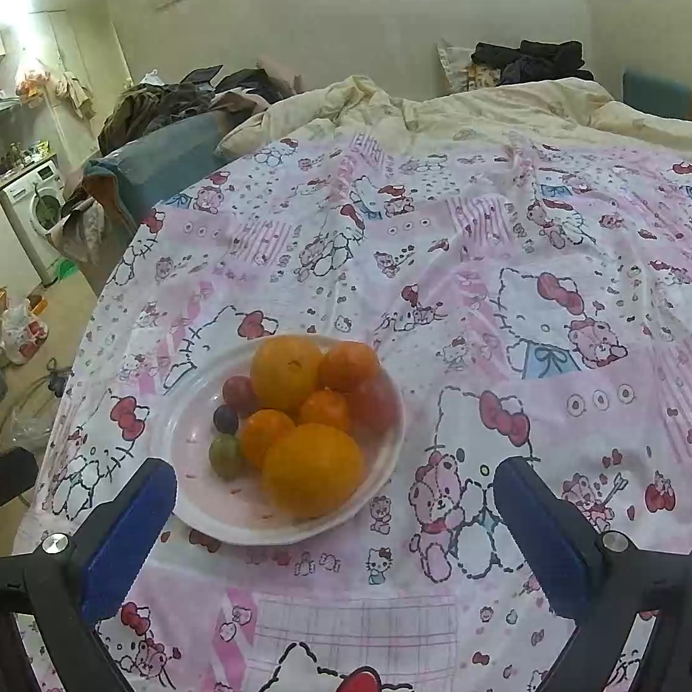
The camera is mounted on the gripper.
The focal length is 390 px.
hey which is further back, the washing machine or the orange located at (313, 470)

The washing machine.

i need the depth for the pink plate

Roughly 9.8 inches.

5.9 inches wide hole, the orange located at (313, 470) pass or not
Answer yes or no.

Yes.

